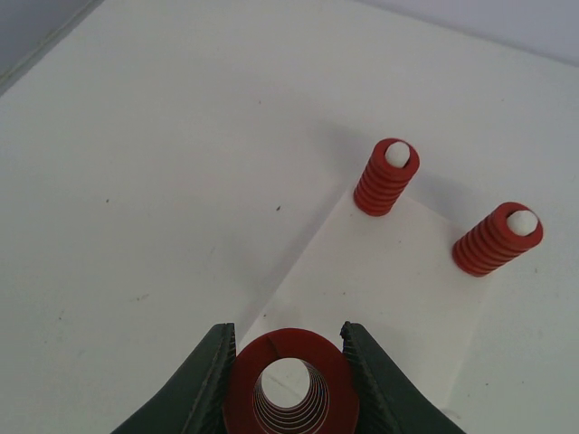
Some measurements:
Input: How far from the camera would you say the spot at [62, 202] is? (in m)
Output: About 0.256 meters.
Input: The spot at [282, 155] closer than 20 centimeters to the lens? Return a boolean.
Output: False
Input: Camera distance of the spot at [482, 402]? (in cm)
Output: About 21.8 centimeters.
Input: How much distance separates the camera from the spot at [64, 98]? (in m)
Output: About 0.302 meters.
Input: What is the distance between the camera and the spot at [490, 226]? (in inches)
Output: About 8.2 inches.
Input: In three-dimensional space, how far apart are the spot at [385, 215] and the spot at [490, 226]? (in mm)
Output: About 72 millimeters.
